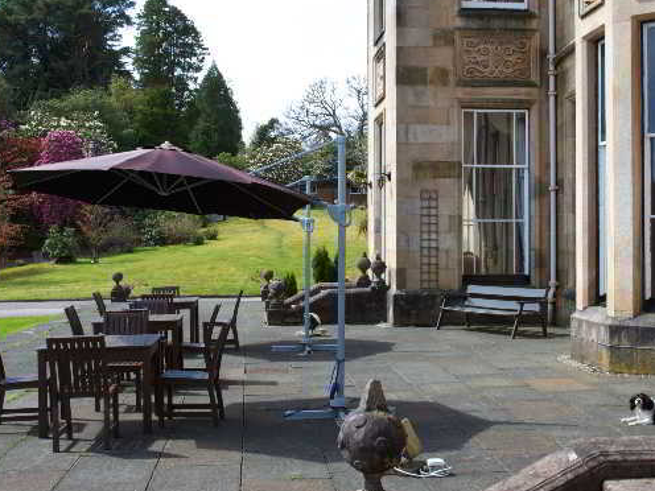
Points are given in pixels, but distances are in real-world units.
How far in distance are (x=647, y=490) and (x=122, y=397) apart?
6205 millimetres

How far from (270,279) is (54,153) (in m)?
27.8

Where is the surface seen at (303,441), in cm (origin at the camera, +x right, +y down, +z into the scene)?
(-20, 160, 700)

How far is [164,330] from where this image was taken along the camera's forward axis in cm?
984

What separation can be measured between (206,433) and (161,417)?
0.54 meters

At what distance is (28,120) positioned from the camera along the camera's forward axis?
46.1m

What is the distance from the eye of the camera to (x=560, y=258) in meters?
15.0

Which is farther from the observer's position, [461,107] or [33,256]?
[33,256]

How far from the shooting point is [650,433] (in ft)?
22.8

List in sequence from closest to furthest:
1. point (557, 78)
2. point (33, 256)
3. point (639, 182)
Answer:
point (639, 182) → point (557, 78) → point (33, 256)

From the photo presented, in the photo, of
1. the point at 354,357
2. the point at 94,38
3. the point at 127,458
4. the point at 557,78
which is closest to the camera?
the point at 127,458

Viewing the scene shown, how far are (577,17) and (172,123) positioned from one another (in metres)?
50.8

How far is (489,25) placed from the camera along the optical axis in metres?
15.5

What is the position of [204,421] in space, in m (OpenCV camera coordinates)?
(-1.14, 1.63, 7.92)

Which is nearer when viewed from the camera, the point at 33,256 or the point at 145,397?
the point at 145,397

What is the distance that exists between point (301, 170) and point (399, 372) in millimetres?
39326

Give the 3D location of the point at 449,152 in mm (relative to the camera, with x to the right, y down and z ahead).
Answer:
(2224, -1696, 15581)

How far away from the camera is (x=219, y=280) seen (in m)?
28.8

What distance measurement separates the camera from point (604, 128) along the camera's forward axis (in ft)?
36.3

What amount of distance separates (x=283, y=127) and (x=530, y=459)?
50.9 metres

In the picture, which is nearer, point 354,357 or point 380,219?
point 354,357

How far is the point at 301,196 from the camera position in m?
8.85

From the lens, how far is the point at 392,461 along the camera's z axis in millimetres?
4160
